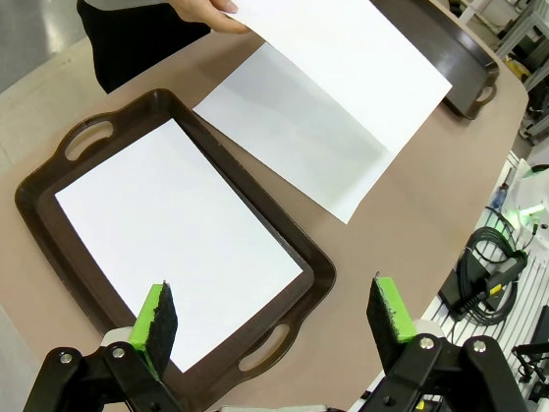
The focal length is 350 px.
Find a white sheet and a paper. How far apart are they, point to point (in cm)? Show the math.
White sheet: at (268, 107), depth ≈ 57.3 cm
Paper: at (155, 214), depth ≈ 46.5 cm
Offset in the image plane ≈ 22.7 cm
Depth offset = 57.3 − 46.5 = 10.8 cm
Straight-line distance = √(offset in the image plane² + depth offset²) = √(22.7² + 10.8²) = 25.1 cm
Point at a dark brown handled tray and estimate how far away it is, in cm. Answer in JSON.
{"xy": [198, 386], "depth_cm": 39.2}
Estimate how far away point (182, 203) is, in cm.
47.9
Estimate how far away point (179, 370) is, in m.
0.395
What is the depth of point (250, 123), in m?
0.555
